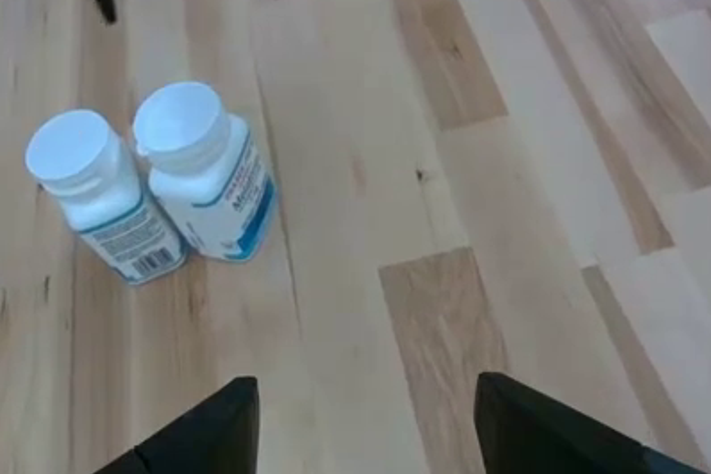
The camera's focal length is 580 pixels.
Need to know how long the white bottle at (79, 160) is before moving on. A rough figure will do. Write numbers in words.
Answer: nine centimetres
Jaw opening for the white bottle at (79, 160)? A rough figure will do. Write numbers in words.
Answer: four centimetres
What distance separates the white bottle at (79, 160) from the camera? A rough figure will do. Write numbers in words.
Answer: twenty-four centimetres
